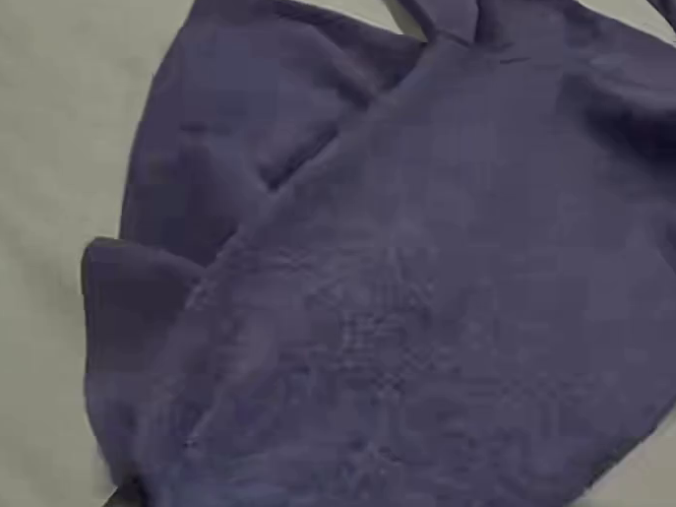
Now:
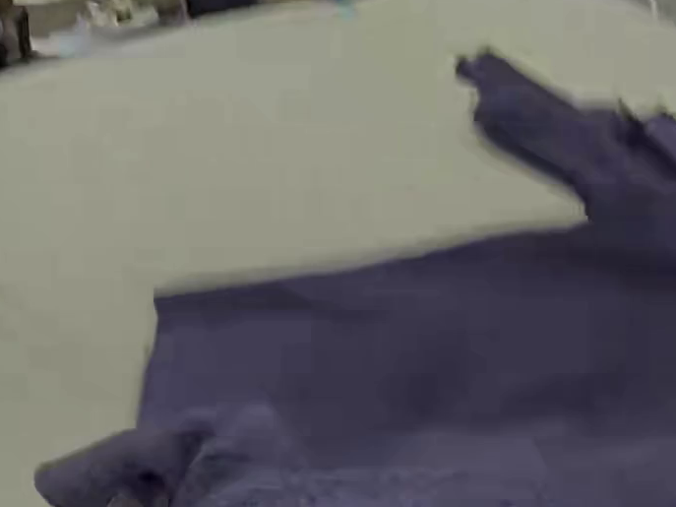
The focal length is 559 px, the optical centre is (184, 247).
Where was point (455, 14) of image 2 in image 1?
out of view
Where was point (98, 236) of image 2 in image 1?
out of view
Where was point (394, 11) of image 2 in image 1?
out of view
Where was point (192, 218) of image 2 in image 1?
out of view
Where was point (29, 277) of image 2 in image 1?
out of view
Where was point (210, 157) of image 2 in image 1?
out of view
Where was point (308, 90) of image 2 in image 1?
out of view
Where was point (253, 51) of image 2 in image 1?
out of view
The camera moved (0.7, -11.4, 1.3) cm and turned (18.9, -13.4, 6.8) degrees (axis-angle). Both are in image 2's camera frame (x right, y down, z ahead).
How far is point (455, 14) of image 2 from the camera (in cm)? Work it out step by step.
Match in image 1: out of view, so can't triangulate
Depth by eye ≈ 74.3 cm
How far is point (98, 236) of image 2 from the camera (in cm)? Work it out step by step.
Match in image 1: out of view, so can't triangulate
Depth by eye ≈ 49.6 cm
